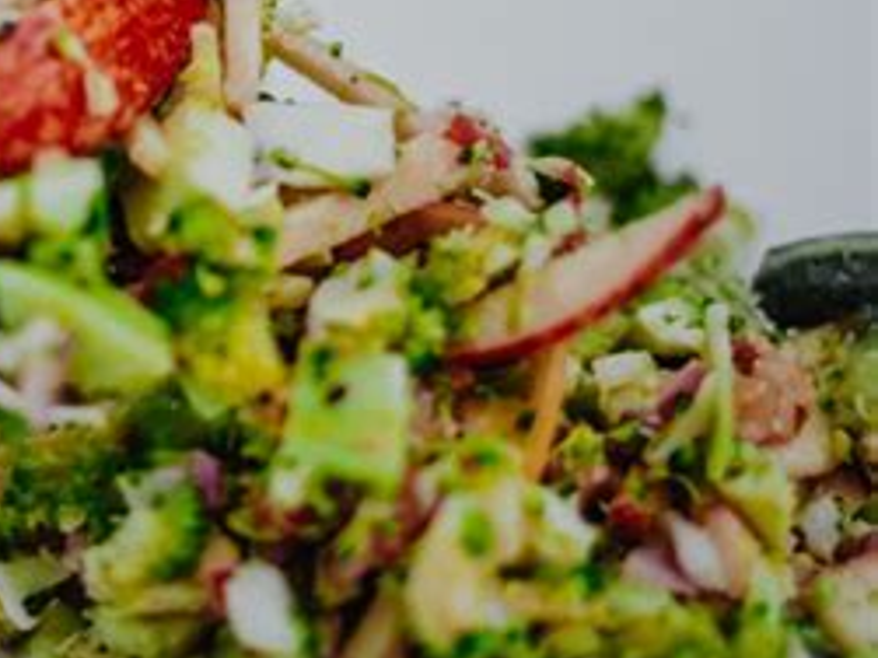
Q1. How far does the camera sit from the sliced apple located at (582, 281)? Tell me briefly.
A1. 14.1 inches from the camera.

Q2. How far off is the strawberry slice located at (61, 75) from whoever took this picture? Tell me briefly.
A2. Looks like 13.9 inches.

